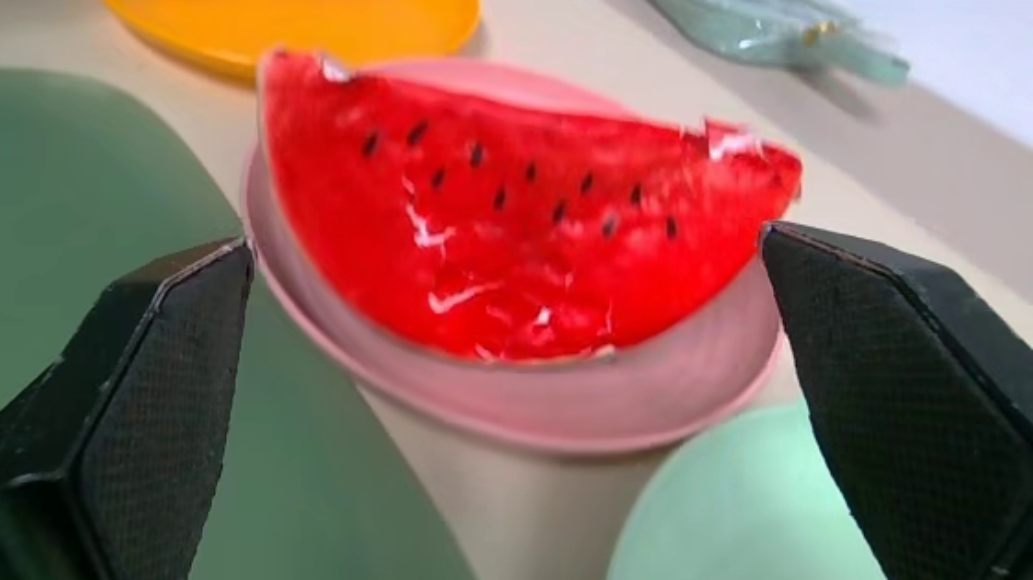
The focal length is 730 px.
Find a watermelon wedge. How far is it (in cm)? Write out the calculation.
Position in the image: (494, 231)
Edge pixels: (274, 187), (741, 266)
Apparent size = √((741 - 274)² + (266 - 187)²) = 474 px
Real size ≈ 14.7 cm
Distance = focal length · real size / apparent size = 730 · 14.7 / 474 = 22.6 cm
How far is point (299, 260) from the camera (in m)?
0.24
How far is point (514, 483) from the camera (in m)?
0.20
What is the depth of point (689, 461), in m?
0.20
